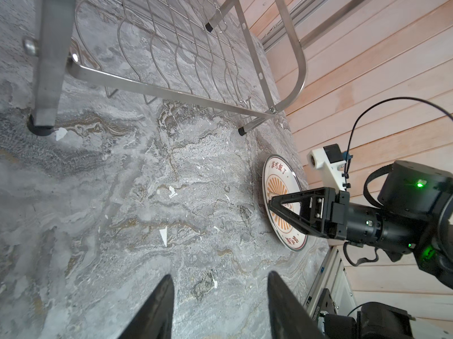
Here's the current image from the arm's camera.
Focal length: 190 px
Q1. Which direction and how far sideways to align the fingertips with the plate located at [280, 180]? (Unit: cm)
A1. 13.6 cm right.

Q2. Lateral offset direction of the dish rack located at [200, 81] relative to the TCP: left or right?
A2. Left.

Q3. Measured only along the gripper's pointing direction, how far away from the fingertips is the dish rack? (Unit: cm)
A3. Approximately 29.3 cm.

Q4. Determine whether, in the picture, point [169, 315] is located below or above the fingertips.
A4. Below.

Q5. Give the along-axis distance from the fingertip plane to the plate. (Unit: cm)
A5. Approximately 32.5 cm.

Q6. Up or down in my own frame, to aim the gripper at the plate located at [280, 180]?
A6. Down.

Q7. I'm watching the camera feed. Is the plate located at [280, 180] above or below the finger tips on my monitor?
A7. Above.

